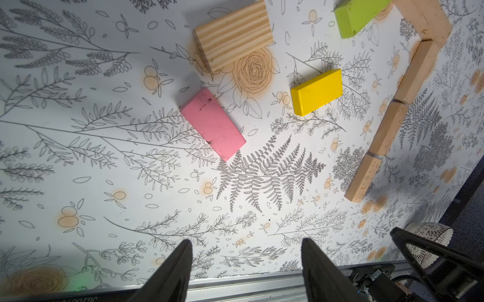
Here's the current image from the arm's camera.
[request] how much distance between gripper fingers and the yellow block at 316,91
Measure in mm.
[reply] About 158 mm.
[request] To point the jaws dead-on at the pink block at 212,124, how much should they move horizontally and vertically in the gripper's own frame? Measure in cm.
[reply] 2.8 cm to the left, then 4.0 cm up.
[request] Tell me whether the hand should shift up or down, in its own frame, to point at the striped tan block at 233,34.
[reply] Up.
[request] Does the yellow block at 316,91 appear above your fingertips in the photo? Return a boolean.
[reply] True.
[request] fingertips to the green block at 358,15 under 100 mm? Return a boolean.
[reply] False
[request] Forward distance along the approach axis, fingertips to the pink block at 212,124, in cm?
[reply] About 7.9 cm.
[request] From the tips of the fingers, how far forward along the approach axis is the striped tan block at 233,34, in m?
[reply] About 0.093 m.
